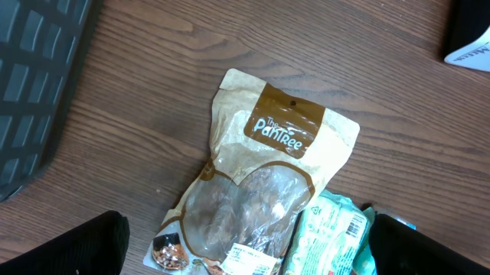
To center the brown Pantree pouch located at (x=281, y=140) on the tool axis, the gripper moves 36 mm to the right and 40 mm down.
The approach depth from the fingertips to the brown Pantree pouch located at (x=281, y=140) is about 154 mm.
